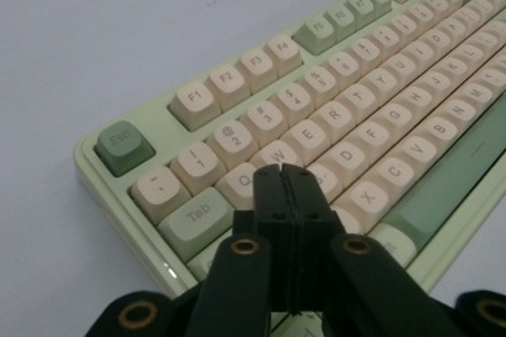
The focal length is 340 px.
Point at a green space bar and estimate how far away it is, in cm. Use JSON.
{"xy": [421, 212], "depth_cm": 13.3}
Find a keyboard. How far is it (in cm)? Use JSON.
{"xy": [403, 95], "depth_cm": 16.9}
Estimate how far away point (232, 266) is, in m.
0.064
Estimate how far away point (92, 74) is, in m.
0.212
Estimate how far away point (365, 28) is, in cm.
19.9
